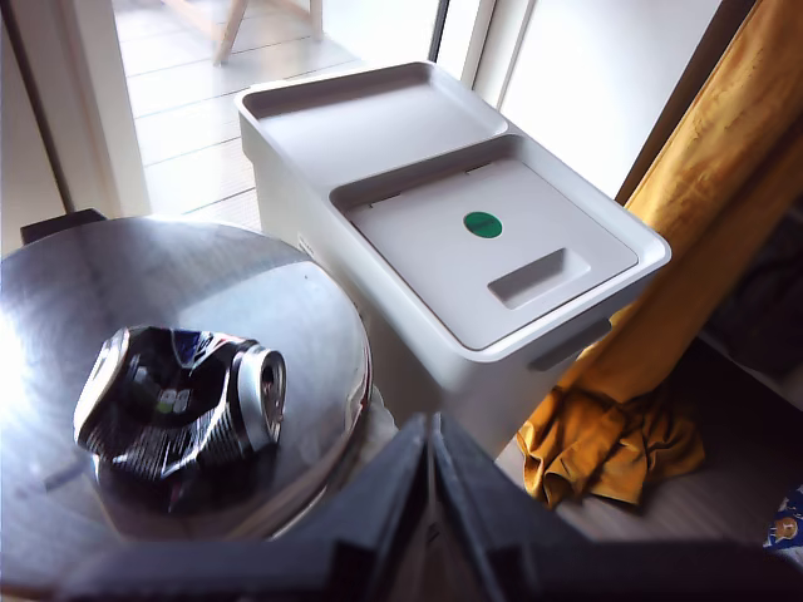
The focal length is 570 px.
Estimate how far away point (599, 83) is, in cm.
89.6
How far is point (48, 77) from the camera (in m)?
0.474
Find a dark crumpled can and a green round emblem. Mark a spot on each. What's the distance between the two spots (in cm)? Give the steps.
Dark crumpled can: at (176, 401), depth ≈ 33.0 cm
Green round emblem: at (481, 223), depth ≈ 52.1 cm
Offset in the image plane ≈ 24.0 cm
Depth offset = 52.1 - 33.0 = 19.1 cm
Distance = √(offset in the image plane² + depth offset²) = √(24.0² + 19.1²) = 30.7 cm
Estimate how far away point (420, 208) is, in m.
0.522
